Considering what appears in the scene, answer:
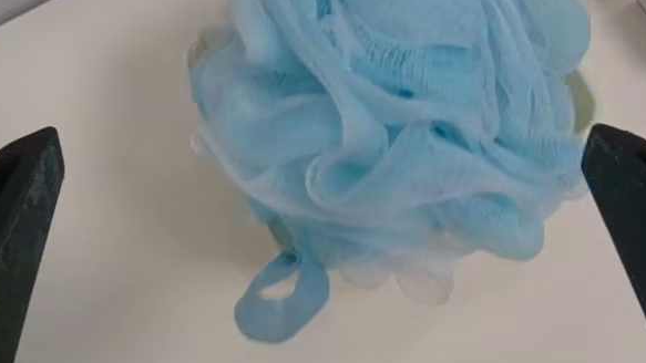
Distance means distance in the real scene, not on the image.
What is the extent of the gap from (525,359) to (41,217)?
283mm

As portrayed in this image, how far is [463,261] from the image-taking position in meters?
0.357

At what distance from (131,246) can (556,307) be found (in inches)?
8.41

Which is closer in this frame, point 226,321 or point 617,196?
point 617,196

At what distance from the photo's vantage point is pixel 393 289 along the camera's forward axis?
355 mm

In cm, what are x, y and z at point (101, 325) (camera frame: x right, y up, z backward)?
(-11.4, -7.4, -36.0)

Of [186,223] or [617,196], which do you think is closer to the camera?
[617,196]

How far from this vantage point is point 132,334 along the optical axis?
1.175 feet

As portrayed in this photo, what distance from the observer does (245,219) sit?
36.9cm

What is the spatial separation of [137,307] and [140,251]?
0.094 feet

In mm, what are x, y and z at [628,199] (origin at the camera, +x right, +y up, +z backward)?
(48, -3, -116)

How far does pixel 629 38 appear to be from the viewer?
380 millimetres

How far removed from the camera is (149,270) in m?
0.365

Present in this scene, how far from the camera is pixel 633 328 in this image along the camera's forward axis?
345 millimetres

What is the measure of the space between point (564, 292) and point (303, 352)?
0.128m

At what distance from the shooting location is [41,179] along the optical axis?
110mm

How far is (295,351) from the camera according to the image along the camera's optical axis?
351mm

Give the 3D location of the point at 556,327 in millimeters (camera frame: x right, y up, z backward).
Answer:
(109, -69, -347)

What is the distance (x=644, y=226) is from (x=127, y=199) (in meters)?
0.305

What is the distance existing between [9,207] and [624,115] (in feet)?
1.105
